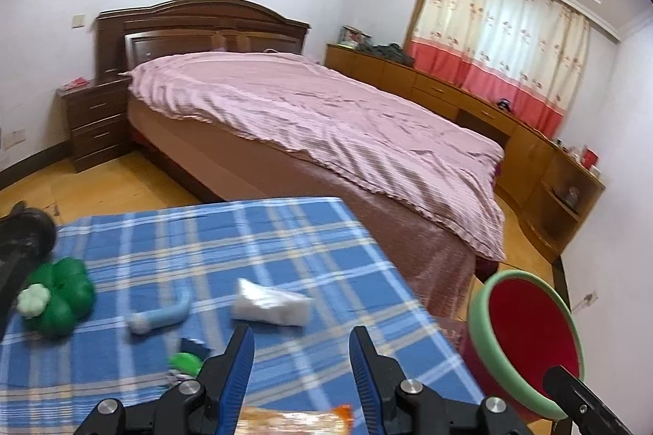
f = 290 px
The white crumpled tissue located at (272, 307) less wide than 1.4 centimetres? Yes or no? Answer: no
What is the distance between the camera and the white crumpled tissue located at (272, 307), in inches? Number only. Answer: 9.9
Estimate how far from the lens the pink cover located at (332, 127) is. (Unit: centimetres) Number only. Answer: 85.9
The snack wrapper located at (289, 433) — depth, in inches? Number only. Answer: 7.0
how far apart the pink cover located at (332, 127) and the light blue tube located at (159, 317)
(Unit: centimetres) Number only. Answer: 82.1
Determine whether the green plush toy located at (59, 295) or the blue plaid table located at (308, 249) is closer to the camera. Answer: green plush toy
